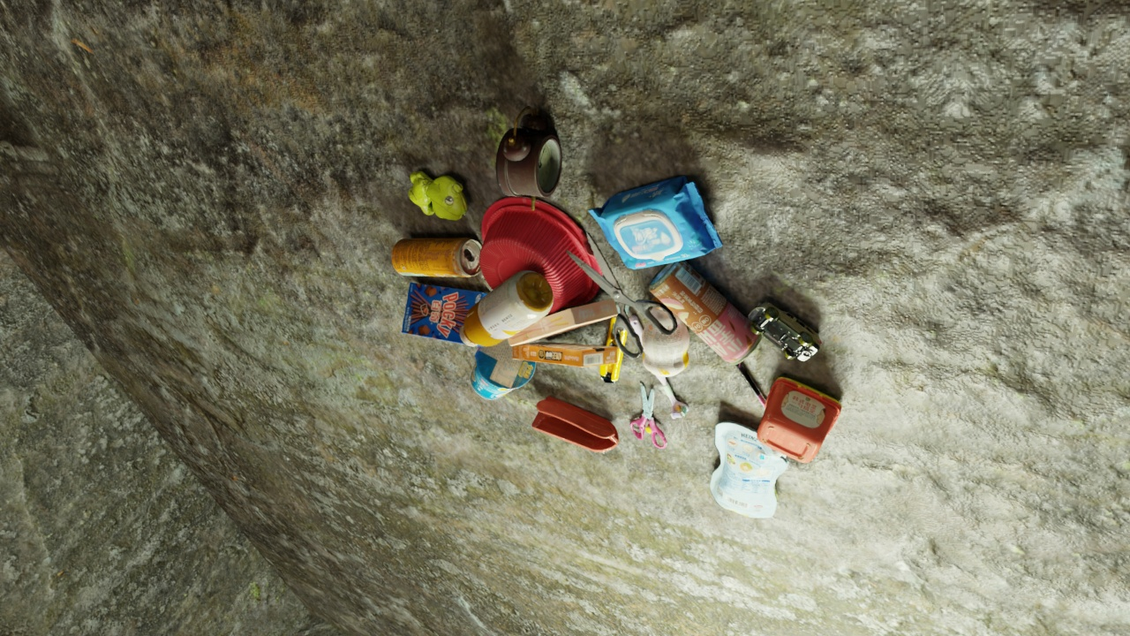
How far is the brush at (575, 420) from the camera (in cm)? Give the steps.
Edges: (537, 410), (618, 440)
Physical size parallel to the image plane ≈ 14.3 cm
Size in the image = √((618 − 537)² + (440 − 410)²) = 86 px
Focal length ≈ 810 px
Distance = focal length × physical size ÷ size in the image = 810 × 14.3 ÷ 86 = 134.7 cm
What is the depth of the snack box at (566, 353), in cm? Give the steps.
Edges: (511, 351), (617, 357)
Physical size parallel to the image plane ≈ 15.6 cm
Size in the image = √((617 − 511)² + (357 − 351)²) = 106 px
Distance = focal length × physical size ÷ size in the image = 810 × 15.6 ÷ 106 = 119.2 cm
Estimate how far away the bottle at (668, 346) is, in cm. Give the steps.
Edges: (664, 306), (664, 377)
Physical size parallel to the image plane ≈ 9.4 cm
Size in the image = 377 − 306 = 71 px
Distance = focal length × physical size ÷ size in the image = 810 × 9.4 ÷ 71 = 107.2 cm
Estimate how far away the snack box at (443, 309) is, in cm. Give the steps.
Edges: (409, 284), (484, 296)
Physical size parallel to the image plane ≈ 12.1 cm
Size in the image = √((484 − 409)² + (296 − 284)²) = 76 px
Distance = focal length × physical size ÷ size in the image = 810 × 12.1 ÷ 76 = 129.0 cm
